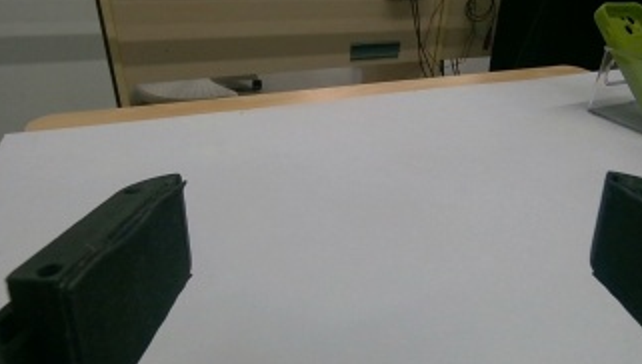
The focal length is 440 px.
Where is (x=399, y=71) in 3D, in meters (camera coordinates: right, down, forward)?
(0.318, -0.451, 1.732)

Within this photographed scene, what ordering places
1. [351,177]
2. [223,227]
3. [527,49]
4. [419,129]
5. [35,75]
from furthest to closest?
[527,49]
[35,75]
[419,129]
[351,177]
[223,227]

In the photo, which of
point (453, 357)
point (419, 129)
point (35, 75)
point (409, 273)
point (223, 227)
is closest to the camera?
point (453, 357)

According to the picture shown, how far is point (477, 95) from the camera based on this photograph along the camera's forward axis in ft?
1.674

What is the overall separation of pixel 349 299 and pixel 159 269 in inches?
6.21

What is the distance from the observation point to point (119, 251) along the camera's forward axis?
0.227ft

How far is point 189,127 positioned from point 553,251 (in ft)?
1.037

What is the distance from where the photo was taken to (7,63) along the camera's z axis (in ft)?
3.993

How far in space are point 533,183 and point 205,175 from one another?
0.831 ft

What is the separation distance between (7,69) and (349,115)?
3.979 feet

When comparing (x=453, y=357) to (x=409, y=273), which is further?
(x=409, y=273)

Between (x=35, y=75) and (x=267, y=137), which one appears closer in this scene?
(x=267, y=137)

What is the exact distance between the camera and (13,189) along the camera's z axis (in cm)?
30.9

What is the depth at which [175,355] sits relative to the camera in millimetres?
196

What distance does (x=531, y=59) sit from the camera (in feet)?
4.807

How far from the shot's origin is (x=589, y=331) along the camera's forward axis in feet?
0.683

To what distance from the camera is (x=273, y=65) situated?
60.42 inches

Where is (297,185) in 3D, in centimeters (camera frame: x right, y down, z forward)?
(-1.7, 0.2, 32.3)

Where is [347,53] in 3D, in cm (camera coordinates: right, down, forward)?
(9.9, -48.4, 160.5)

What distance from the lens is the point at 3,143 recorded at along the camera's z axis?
367 millimetres

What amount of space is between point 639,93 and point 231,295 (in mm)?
436

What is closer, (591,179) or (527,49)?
(591,179)

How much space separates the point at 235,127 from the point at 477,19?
5.315 ft
